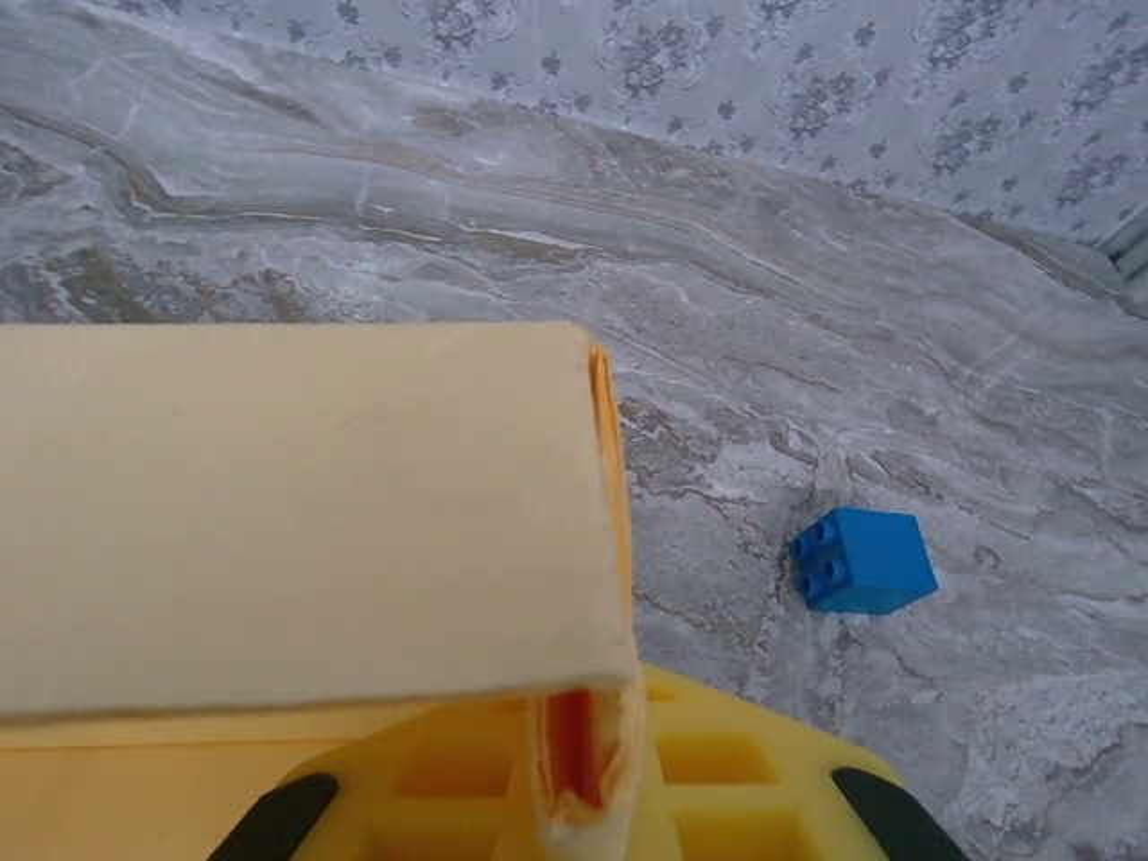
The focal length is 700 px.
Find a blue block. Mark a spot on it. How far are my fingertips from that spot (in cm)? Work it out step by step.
Where the fingertips would meet: at (584, 696), depth ≈ 9.3 cm
Blue block: at (863, 560), depth ≈ 26.2 cm
Forward = object depth - fingertip depth = 26.2 - 9.3 = 16.9 cm
Right of the fingertips ≈ 10.7 cm
Down from the fingertips ≈ 1.3 cm
Total distance = √(forward² + right² + down²) = √(16.9² + 10.7² + 1.3²) = 20.0 cm
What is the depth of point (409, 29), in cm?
39.4
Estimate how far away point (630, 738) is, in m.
0.058
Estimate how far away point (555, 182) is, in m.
0.381
